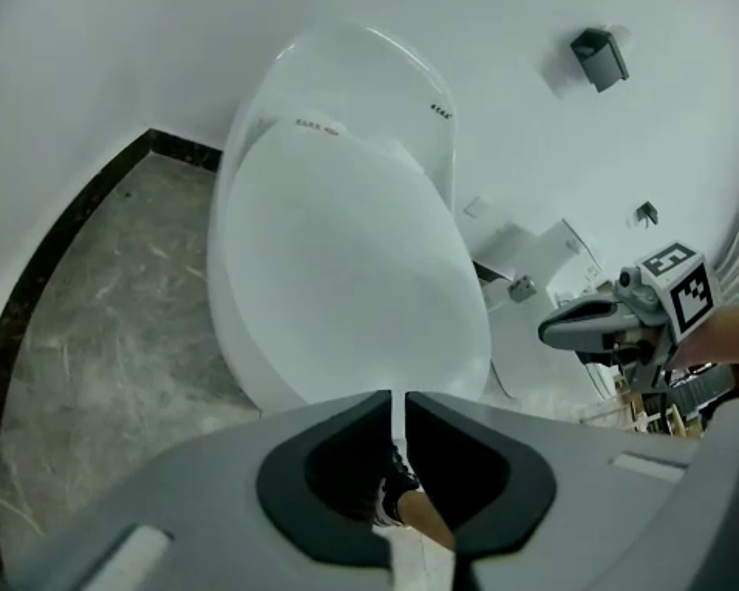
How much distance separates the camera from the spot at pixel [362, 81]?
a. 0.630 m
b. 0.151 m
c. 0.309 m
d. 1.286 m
c
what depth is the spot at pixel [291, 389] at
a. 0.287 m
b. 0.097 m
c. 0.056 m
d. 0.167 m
d
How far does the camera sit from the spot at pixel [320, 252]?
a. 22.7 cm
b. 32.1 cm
a
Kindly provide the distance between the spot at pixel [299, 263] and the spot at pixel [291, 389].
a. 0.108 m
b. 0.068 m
a
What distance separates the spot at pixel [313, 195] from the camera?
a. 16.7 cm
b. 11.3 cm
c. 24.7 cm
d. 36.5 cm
c
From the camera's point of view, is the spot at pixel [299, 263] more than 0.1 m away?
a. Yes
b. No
a
